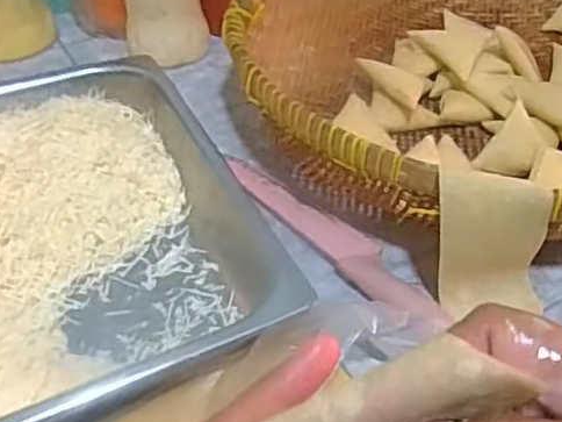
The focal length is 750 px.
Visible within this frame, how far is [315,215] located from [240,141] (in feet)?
0.398

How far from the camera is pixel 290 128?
0.518 meters

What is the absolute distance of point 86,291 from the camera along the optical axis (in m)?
0.535

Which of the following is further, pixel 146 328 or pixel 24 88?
pixel 24 88

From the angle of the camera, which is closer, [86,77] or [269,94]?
[269,94]

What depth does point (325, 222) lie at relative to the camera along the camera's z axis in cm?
56.2

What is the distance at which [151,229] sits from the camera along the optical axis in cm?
57.2

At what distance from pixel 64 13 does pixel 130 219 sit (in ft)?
1.154

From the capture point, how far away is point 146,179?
584mm

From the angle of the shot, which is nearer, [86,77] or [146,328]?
[146,328]

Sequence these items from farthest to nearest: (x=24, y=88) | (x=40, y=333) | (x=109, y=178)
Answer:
(x=24, y=88), (x=109, y=178), (x=40, y=333)

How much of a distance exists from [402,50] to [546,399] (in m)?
0.550

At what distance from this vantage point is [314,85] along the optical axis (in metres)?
0.673

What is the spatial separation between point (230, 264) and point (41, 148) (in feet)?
0.556

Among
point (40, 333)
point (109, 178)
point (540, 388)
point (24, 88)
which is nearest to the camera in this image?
point (540, 388)

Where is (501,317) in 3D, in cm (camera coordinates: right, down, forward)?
(6.2, 3.0, 20.1)

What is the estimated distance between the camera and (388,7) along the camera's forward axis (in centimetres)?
75.1

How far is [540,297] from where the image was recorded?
0.501m

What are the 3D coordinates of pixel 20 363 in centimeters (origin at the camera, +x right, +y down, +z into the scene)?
(-14.4, 8.7, 46.2)

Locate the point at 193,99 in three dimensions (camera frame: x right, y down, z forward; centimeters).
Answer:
(-7.2, -9.7, 67.0)

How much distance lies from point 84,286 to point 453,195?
0.855 ft

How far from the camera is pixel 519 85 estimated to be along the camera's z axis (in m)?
0.639
